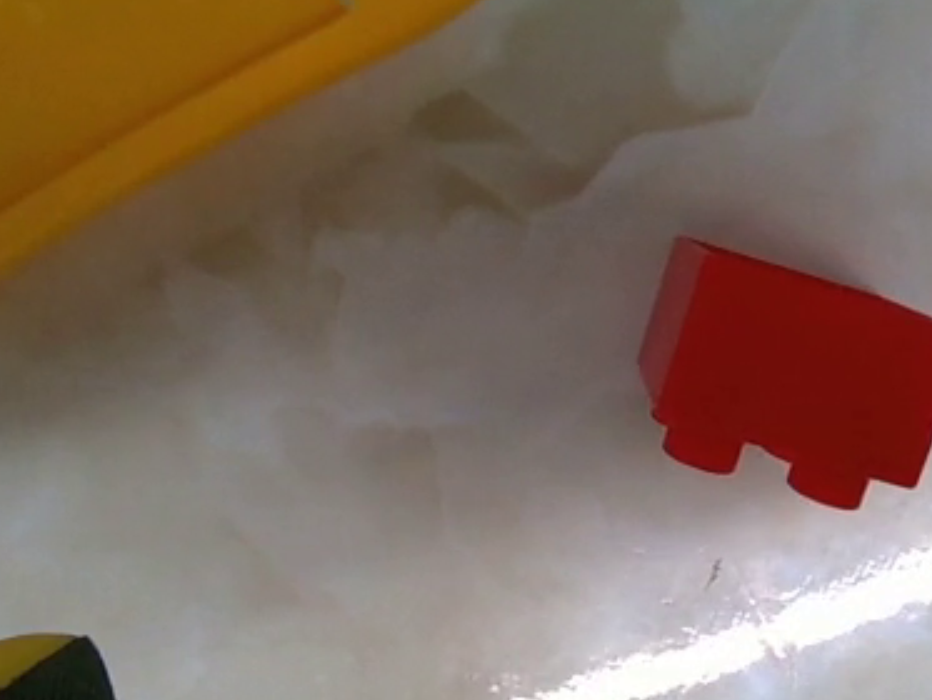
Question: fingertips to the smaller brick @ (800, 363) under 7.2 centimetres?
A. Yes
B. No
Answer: A

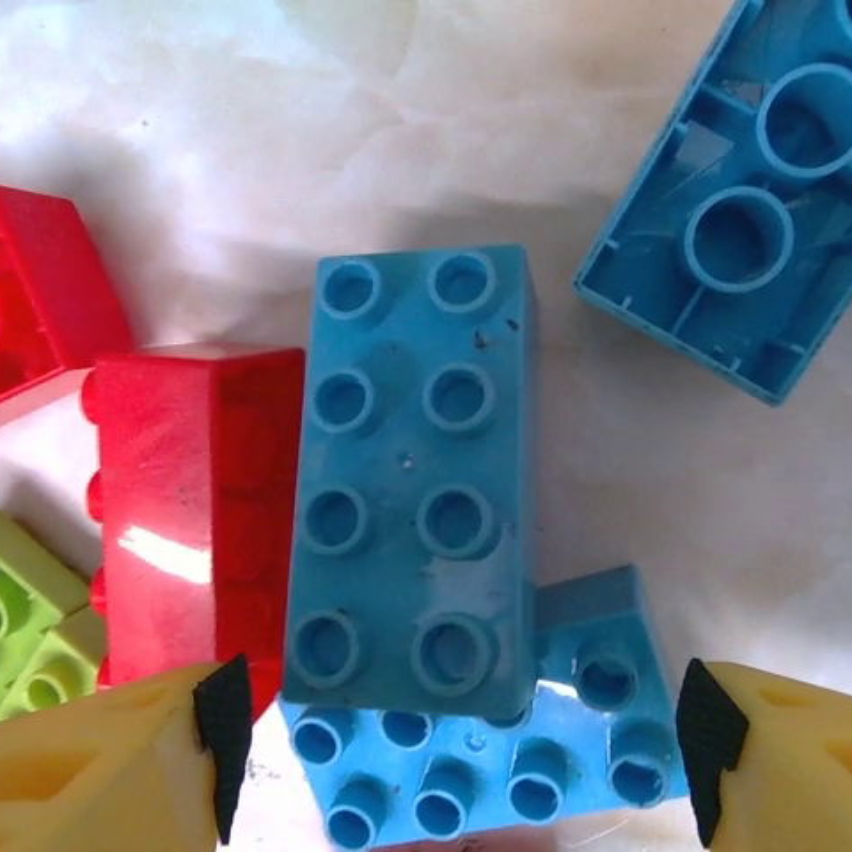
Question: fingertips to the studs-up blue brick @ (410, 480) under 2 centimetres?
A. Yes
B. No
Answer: B

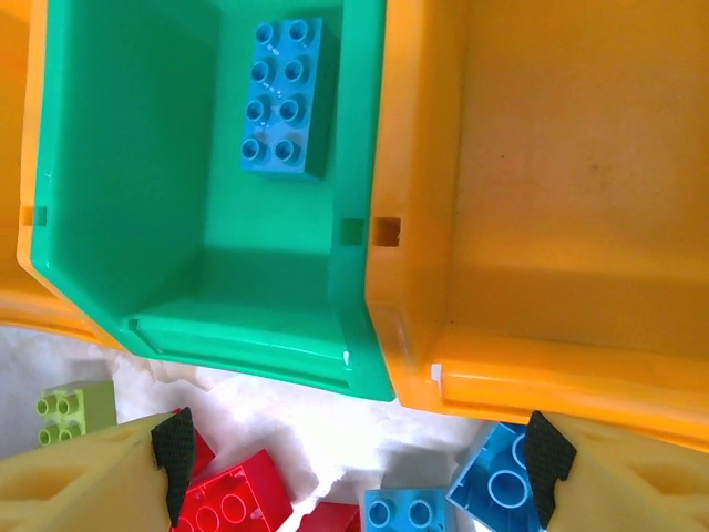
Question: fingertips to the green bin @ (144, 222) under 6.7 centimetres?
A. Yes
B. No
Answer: B

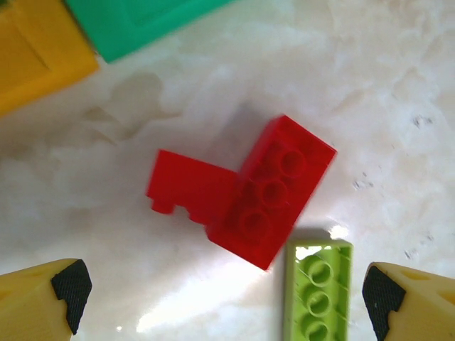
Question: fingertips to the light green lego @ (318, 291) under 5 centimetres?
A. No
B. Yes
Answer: A

